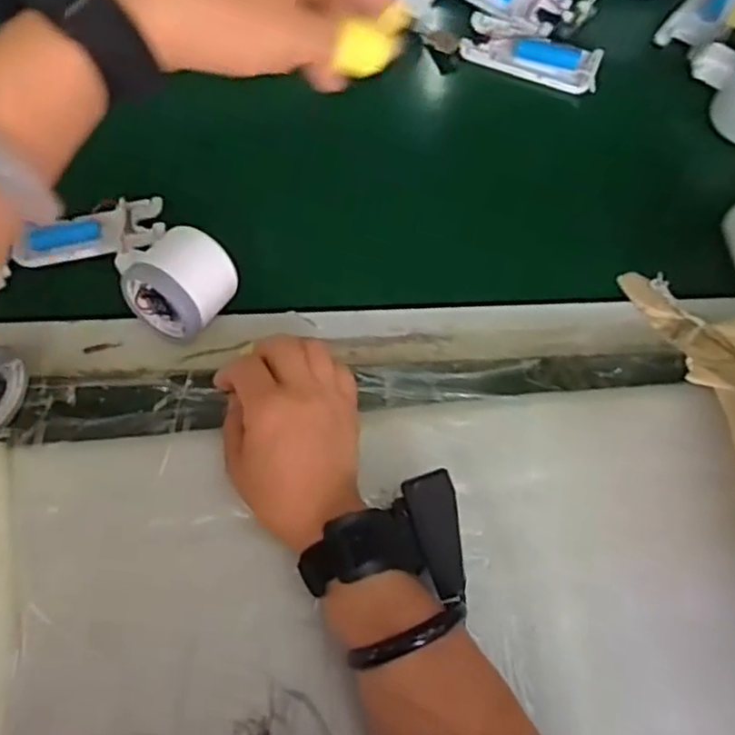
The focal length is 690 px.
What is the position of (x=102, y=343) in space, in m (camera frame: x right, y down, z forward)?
(-0.182, -0.015, 0.462)

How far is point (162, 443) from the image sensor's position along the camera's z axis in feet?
1.43

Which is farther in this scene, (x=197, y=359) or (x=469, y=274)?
(x=469, y=274)

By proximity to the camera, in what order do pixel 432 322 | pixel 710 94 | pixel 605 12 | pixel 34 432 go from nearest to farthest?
pixel 34 432 → pixel 432 322 → pixel 710 94 → pixel 605 12

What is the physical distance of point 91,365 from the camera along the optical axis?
456 millimetres

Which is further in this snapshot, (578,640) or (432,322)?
(432,322)

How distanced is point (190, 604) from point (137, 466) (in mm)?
96

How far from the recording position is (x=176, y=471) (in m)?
0.43

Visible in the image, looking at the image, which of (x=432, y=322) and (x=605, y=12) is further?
(x=605, y=12)

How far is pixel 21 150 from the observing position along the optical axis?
0.885ft

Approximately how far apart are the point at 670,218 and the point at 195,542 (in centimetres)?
46.0

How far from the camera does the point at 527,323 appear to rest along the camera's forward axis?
48.4 centimetres

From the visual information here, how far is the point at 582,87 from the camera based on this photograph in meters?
0.57

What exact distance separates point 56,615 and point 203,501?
0.354 feet

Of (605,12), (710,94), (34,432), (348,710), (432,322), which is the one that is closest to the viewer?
(348,710)

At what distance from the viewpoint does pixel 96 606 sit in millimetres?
387

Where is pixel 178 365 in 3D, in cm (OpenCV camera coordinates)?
(-12.8, 0.0, 45.9)

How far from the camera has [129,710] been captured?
0.36 m

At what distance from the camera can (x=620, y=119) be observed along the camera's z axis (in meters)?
0.64

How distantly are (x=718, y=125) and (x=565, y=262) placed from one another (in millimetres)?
164

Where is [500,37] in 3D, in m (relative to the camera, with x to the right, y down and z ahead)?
(0.103, -0.258, 0.584)

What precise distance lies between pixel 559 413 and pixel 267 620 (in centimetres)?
22.4

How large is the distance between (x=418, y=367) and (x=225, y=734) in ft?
0.83
